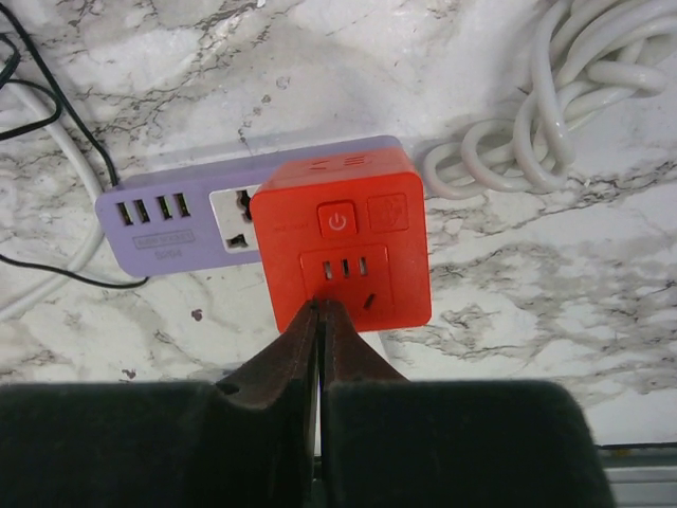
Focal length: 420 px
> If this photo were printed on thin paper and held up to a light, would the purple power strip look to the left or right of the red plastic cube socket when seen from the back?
Right
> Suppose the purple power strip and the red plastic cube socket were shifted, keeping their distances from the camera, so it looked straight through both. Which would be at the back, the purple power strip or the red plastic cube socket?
The purple power strip
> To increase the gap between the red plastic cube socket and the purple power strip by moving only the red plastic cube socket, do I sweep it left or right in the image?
Right
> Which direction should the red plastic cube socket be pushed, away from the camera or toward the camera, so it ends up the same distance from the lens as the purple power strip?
Away from the camera
